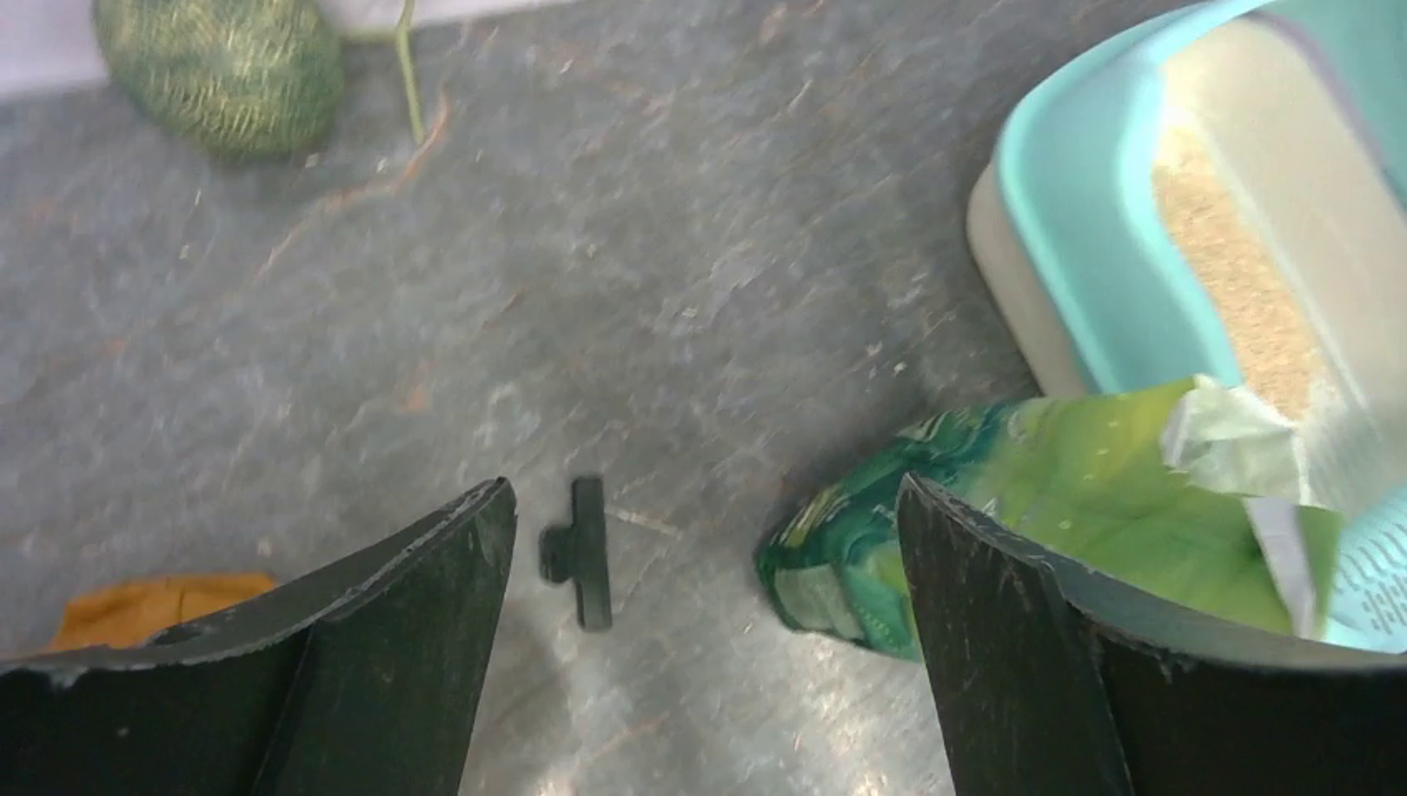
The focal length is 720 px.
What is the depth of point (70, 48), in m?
0.47
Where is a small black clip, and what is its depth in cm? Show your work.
Position in the image: (573, 543)
Endpoints: (539, 557), (605, 553)
Size in pixels = √((605 − 539)² + (557 − 553)²) = 66 px
Real size ≈ 4.4 cm
Depth = focal length × real size ÷ size in pixels = 720 × 4.4 ÷ 66 = 48.0 cm
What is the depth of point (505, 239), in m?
0.51
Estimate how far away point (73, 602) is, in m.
0.42
